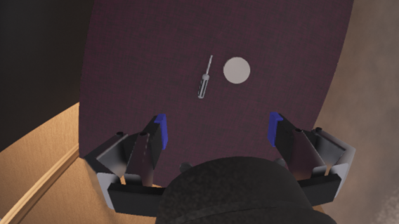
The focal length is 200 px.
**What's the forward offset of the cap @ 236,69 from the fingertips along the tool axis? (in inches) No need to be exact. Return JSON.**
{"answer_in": 10}

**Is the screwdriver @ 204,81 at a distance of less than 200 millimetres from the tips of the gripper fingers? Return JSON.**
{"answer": false}

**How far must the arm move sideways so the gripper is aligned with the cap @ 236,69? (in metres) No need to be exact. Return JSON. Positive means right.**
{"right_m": 0.05}

